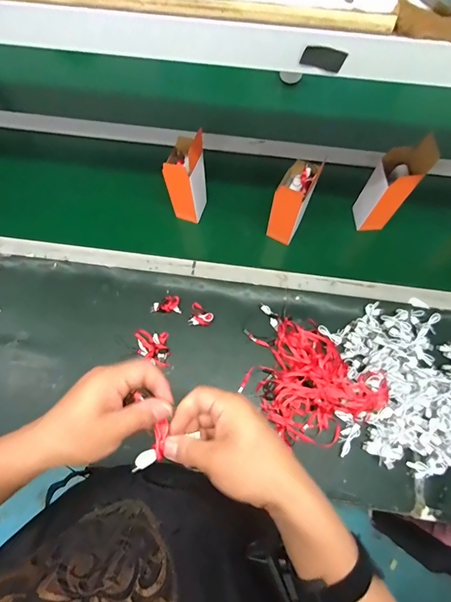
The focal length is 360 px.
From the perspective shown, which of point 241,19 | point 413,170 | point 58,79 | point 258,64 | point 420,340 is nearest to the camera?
point 241,19

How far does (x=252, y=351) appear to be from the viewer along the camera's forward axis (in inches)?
29.87

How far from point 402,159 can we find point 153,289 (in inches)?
21.99

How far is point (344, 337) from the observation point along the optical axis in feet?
2.487

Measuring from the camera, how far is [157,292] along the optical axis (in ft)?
2.594

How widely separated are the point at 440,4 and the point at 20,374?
2.795 feet

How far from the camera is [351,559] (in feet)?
0.981

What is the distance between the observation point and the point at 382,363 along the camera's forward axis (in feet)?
2.282

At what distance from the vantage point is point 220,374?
0.740m

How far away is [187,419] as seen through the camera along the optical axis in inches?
13.80

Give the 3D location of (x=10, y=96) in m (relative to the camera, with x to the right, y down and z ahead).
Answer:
(-0.770, -0.733, 1.294)

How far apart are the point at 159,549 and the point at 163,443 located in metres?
0.088

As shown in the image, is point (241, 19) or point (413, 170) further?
point (413, 170)

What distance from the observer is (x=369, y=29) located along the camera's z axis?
11.61 inches

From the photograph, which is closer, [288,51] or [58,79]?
[288,51]

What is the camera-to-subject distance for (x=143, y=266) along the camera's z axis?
0.816 meters

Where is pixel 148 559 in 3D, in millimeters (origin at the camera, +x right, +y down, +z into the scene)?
(-65, 217, 303)

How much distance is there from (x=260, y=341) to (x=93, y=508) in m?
0.474

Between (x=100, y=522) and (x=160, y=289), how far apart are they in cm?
51.7

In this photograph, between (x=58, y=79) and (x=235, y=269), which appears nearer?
(x=235, y=269)

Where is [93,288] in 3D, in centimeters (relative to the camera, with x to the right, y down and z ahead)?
(-29.3, -2.7, 80.1)

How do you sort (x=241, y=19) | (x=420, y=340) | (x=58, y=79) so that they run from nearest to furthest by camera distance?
(x=241, y=19)
(x=420, y=340)
(x=58, y=79)

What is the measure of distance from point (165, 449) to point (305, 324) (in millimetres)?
495
